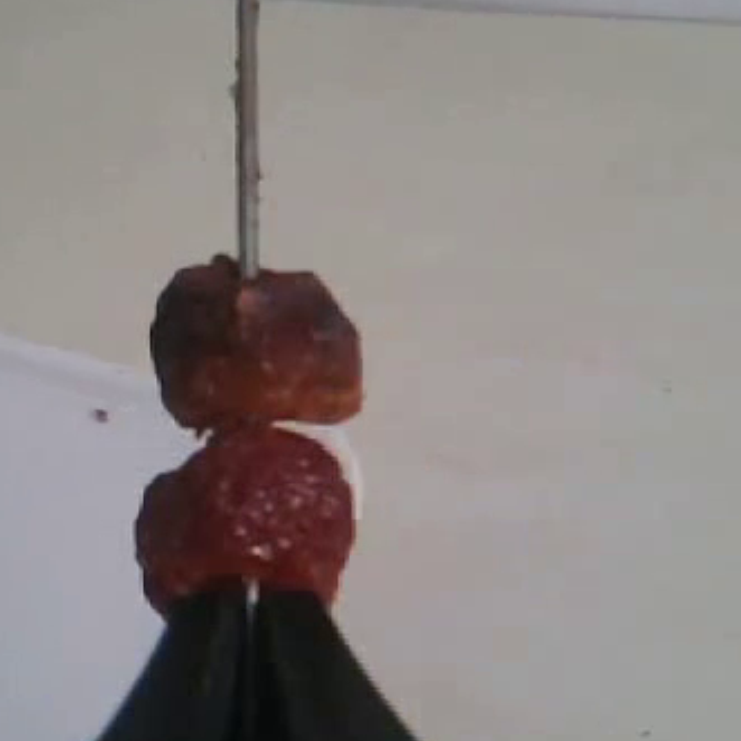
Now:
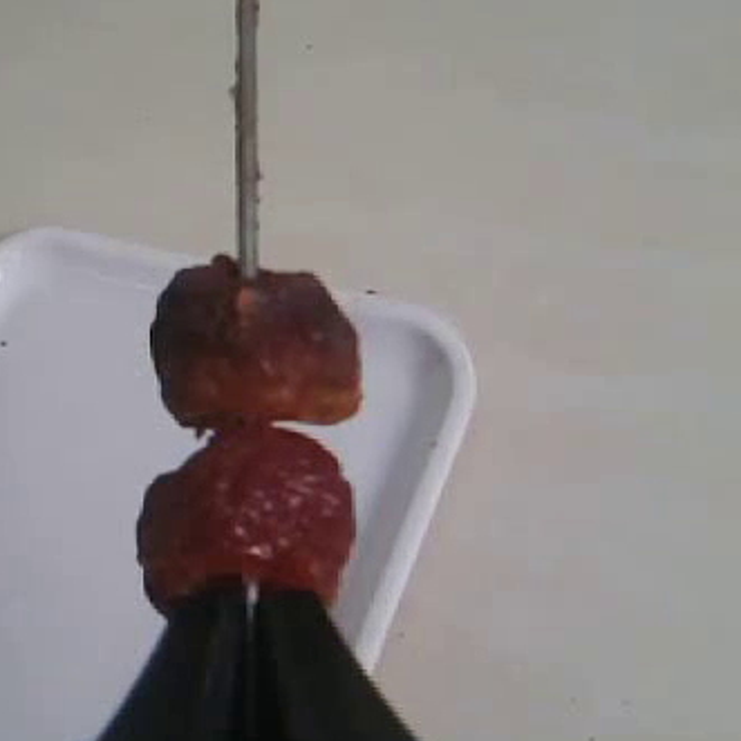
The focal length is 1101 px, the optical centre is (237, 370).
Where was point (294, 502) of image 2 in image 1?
moved
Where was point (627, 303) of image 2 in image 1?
[506, 411]
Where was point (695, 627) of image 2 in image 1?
[567, 724]
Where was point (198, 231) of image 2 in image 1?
[103, 331]
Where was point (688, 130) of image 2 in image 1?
[559, 250]
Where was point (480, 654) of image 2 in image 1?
out of view
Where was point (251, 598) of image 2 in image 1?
on the gripper
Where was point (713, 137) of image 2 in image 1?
[581, 257]
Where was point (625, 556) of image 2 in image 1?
[504, 655]
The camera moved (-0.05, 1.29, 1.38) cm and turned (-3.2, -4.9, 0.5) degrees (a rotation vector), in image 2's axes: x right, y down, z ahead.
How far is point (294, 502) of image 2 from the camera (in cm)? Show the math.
In image 1: it moved, so can't triangulate
Estimated depth ≈ 11.6 cm
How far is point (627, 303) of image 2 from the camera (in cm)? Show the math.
In image 1: (506, 411)
Lens distortion: small
With the camera's turn undone = (506, 411) rotated by (3.2, 4.9, -0.5) degrees = (608, 347)
Parallax in y = 347 - 303 = 44 px
Pixels from centre = 347 - 370 = -23 px
Depth = (focal length · move down - pixels from centre · move ahead) / parallax = (1101 · 1.29 - (-23) · 1.38) / 44 = (1420.29 - (-31.74)) / 44 = 1452.03 / 44 = 33.0 cm
